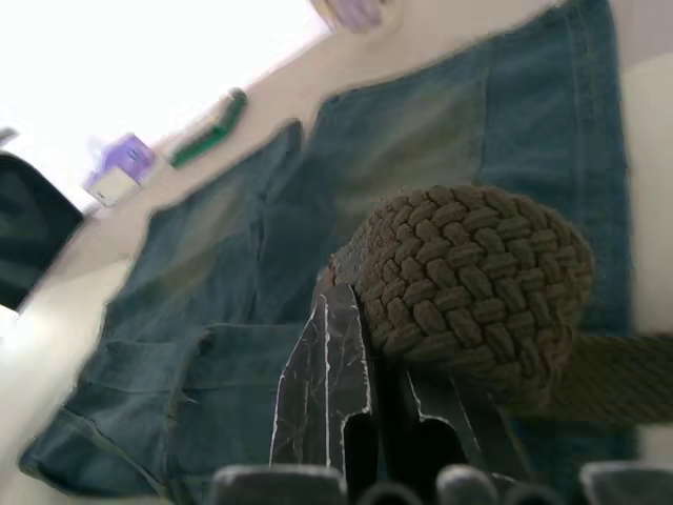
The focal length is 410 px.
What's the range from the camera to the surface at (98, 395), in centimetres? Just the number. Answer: 34.2
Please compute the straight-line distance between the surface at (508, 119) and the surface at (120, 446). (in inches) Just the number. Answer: 13.2
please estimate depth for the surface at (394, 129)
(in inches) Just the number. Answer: 13.5
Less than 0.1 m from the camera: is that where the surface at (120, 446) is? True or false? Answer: false
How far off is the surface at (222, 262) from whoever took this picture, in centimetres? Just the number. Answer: 38.0
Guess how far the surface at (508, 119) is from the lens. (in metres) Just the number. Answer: 0.270
